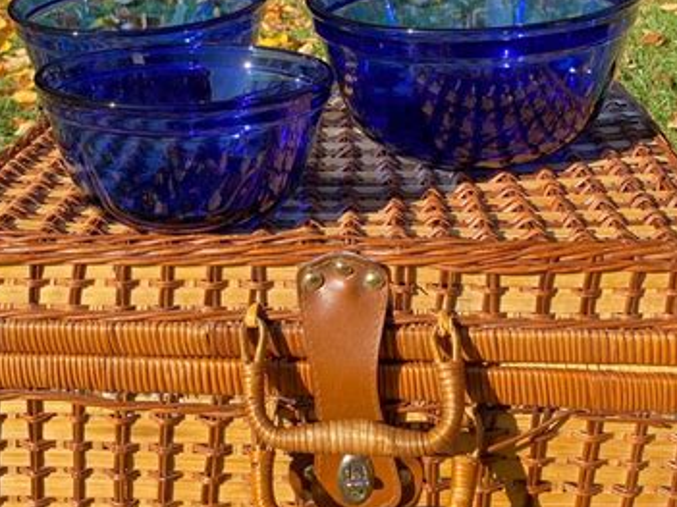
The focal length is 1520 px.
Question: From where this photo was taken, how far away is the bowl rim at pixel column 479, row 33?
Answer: 84.9 centimeters

